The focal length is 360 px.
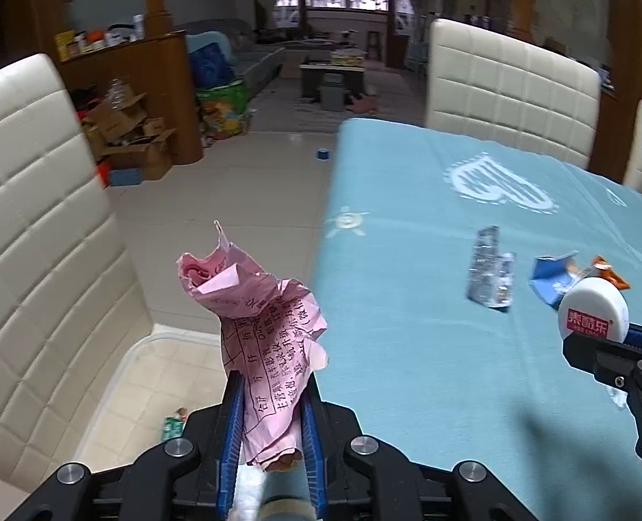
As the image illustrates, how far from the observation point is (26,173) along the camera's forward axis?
11.26 inches

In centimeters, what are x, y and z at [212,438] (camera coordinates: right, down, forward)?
(-2.6, 4.4, 7.6)

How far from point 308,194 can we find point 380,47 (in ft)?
15.146

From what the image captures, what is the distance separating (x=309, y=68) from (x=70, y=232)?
308.6 cm

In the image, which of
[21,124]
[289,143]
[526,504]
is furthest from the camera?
[289,143]

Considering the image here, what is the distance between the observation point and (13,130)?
259mm

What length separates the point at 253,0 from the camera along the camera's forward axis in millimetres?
4495

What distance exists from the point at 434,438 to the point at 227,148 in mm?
2402

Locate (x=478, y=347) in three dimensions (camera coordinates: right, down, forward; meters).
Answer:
(0.112, 0.058, 0.227)

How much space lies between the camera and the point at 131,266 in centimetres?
49.6

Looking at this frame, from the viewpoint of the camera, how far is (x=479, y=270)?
27.0cm

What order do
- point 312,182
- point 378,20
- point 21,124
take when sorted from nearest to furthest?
point 21,124 < point 312,182 < point 378,20

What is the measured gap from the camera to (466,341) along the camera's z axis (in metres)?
0.231

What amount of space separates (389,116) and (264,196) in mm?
1784

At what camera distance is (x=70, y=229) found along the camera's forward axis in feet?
1.191

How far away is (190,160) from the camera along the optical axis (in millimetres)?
2122

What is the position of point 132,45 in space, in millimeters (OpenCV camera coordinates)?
(-1042, -1309, 1590)

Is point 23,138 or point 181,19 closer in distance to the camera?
point 23,138

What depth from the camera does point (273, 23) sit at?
4793 millimetres

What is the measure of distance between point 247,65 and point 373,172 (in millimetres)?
3327

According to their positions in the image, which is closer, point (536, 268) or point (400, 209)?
point (536, 268)

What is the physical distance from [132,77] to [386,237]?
6.997 feet
